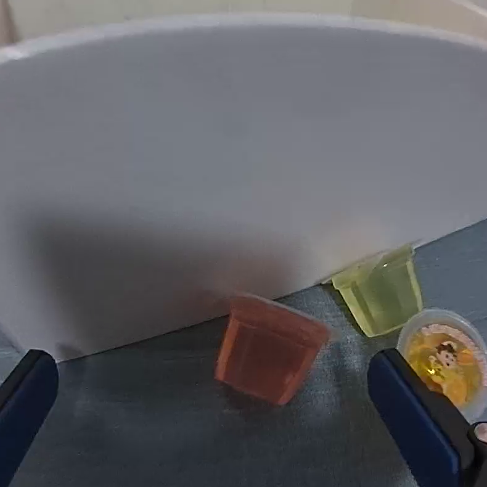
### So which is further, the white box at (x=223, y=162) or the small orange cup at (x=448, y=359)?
small orange cup

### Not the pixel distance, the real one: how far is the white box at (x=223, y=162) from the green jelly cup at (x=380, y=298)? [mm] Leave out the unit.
91

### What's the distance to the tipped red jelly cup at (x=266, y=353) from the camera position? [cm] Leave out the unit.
12.0

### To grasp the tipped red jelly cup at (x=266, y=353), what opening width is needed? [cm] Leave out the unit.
3.1

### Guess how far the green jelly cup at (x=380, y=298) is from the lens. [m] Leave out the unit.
0.139

